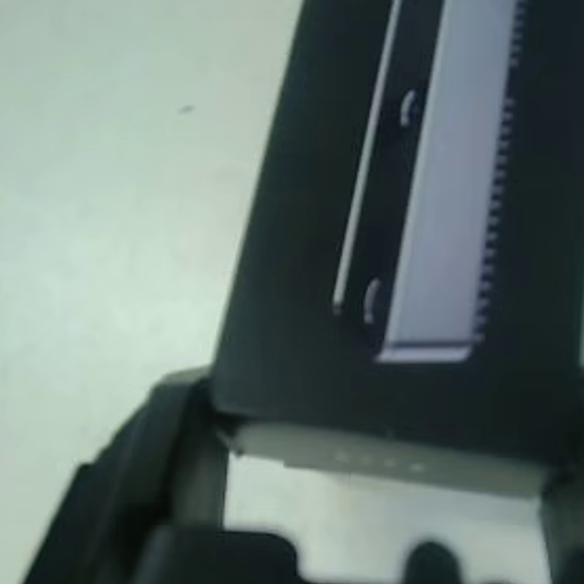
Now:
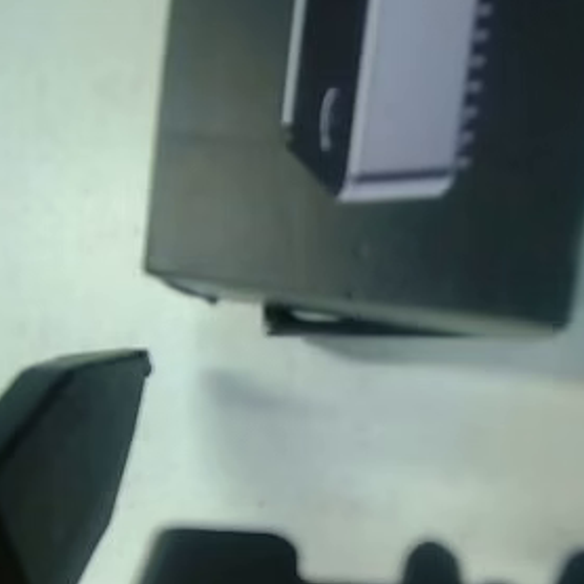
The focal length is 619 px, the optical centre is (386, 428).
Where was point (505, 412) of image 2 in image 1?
[465, 550]
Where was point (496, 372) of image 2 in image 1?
[461, 519]
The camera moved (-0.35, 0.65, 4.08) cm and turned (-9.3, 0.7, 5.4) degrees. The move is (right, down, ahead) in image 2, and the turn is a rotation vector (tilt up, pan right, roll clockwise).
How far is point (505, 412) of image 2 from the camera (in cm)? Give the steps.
Match in image 1: (465, 550)
Lens distortion: small
Without the rotation = (465, 550) rotated by (9.3, -0.7, -5.4) degrees = (462, 441)
Disparity in x = 462 − 505 = -43 px
Pixels from centre = 462 − 386 = 76 px
Depth = (focal length × move right − pixels from centre × move ahead) / disparity = (619 × (-0.35) − 76 × 4.08) / (-43) = (-216.65 − 310.08) / (-43) = -526.73 / (-43) = 12.2 cm
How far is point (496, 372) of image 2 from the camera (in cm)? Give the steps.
Match in image 1: (461, 519)
Lens distortion: small
Without the rotation = (461, 519) rotated by (9.3, -0.7, -5.4) degrees = (456, 411)
Disparity in x = 456 − 496 = -40 px
Pixels from centre = 456 − 386 = 70 px
Depth = (focal length × move right − pixels from centre × move ahead) / disparity = (619 × (-0.35) − 70 × 4.08) / (-40) = (-216.65 − 285.6) / (-40) = -502.25 / (-40) = 12.6 cm
